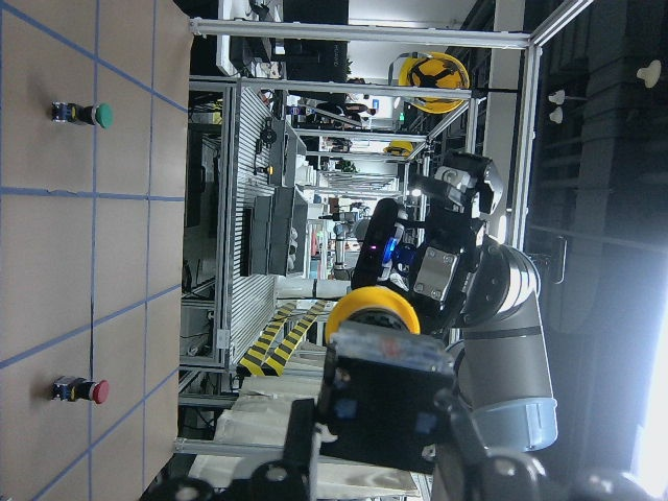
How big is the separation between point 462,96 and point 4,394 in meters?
1.677

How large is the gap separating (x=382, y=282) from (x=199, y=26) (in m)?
1.169

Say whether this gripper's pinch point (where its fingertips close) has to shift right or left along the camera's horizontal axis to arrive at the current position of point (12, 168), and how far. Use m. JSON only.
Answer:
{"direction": "left", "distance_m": 0.455}

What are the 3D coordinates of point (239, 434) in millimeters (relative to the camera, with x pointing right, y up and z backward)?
(-477, -895, -2376)

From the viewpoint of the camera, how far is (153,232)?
3.776 feet

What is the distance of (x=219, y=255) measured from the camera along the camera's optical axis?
1.894 meters

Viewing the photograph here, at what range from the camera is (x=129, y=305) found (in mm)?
1048

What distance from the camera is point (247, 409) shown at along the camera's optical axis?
100.90 inches

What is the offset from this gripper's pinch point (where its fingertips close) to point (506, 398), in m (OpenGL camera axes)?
(0.140, -0.073, -0.273)

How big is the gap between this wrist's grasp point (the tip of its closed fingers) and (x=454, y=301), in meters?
0.161

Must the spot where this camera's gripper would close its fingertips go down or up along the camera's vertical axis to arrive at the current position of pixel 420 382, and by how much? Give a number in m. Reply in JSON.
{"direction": "up", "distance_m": 0.021}

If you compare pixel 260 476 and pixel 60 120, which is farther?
pixel 60 120

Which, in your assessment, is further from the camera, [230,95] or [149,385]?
[230,95]

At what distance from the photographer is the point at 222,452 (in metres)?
1.397

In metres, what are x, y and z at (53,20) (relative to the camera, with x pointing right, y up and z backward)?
(-0.426, 0.350, -0.725)

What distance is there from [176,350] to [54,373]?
583mm

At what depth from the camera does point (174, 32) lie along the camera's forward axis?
119.5cm

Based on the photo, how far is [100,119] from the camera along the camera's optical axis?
2.474 feet

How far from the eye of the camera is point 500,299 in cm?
34.6

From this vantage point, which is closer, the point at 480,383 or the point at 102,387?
the point at 480,383

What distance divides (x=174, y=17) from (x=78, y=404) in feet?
2.998

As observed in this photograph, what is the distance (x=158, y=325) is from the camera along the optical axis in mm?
1211

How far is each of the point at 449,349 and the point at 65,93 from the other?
70.9 cm

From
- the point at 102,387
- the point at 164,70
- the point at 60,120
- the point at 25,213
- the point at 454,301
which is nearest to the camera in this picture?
the point at 454,301

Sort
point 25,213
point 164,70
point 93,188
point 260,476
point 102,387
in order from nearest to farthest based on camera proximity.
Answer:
1. point 260,476
2. point 25,213
3. point 102,387
4. point 93,188
5. point 164,70

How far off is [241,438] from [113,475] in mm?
1401

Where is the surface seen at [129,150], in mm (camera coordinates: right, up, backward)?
(-428, 211, -1002)
